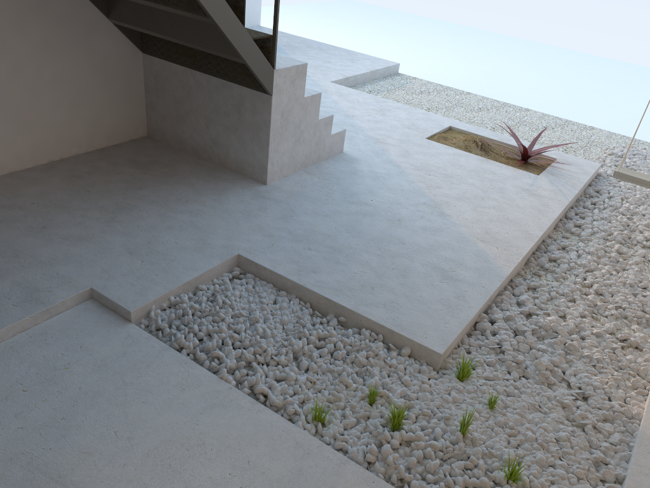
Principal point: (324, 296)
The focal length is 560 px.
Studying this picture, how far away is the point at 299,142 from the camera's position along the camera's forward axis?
381 cm

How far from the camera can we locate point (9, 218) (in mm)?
2984

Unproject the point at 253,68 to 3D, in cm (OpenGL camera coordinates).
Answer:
(-40, 128, -314)

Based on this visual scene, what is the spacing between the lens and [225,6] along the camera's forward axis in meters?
2.78

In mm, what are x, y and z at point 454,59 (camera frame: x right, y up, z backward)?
(2692, 4923, -11622)

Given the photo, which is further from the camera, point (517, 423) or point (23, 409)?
point (517, 423)

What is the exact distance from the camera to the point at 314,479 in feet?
6.35

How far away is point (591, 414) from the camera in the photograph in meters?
2.41

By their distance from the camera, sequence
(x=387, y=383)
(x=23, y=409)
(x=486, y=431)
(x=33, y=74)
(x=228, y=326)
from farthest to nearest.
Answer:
1. (x=33, y=74)
2. (x=228, y=326)
3. (x=387, y=383)
4. (x=486, y=431)
5. (x=23, y=409)

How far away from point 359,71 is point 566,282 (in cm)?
430

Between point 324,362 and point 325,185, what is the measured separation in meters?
1.71

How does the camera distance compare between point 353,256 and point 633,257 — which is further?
point 633,257

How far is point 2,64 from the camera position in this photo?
3122 millimetres

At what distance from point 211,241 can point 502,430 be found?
1.76m

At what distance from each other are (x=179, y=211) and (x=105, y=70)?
1.21 m

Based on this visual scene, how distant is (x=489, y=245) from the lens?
11.1 ft

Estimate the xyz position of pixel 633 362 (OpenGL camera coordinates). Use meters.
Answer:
(1.52, -0.32, -2.77)

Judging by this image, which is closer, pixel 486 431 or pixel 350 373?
pixel 486 431

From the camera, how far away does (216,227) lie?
3171 millimetres

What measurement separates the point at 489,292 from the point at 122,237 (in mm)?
1957

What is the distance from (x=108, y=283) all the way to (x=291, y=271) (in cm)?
89

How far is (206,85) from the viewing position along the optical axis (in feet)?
11.9

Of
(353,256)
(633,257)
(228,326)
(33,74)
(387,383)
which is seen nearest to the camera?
(387,383)
